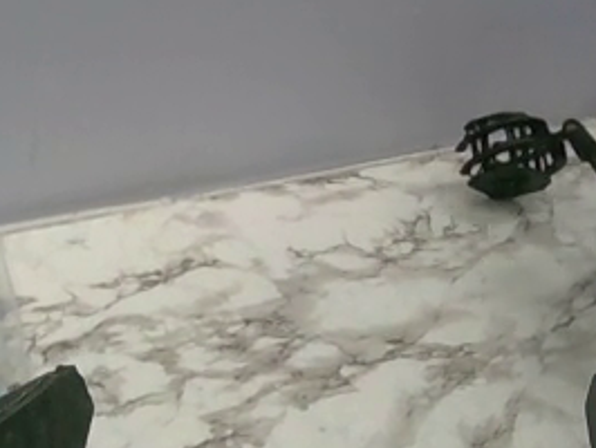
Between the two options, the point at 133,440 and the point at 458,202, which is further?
the point at 458,202

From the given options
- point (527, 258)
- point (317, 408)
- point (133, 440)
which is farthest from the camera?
point (527, 258)

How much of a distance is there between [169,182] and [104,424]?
0.25 meters

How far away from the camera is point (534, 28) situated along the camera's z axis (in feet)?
2.79

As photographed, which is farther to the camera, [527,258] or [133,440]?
[527,258]

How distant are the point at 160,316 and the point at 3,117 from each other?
0.18 metres

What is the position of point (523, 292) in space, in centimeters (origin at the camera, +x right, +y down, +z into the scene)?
(19.7, 6.0, 75.1)

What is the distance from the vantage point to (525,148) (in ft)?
2.59

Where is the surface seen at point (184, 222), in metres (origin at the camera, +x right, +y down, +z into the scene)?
(-0.092, 0.000, 0.741)

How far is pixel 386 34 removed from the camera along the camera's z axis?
30.08 inches

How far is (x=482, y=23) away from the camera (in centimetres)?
81.2

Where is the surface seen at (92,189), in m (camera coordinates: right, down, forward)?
(-0.163, -0.027, 0.725)

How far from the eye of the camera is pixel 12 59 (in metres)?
0.62

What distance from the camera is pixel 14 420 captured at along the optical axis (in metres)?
0.12

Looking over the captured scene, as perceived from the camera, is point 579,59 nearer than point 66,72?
No

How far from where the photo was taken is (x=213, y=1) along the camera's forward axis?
663 millimetres

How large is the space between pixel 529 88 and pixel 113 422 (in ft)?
1.84

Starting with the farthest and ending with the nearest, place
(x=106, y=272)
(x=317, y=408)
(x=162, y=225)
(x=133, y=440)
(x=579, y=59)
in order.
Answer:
(x=579, y=59), (x=162, y=225), (x=106, y=272), (x=317, y=408), (x=133, y=440)

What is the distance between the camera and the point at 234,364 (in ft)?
2.09

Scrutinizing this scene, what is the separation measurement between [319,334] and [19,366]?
0.706 ft

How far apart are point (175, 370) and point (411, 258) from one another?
0.24 meters

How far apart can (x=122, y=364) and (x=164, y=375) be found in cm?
3.1

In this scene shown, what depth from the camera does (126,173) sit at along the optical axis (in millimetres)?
731
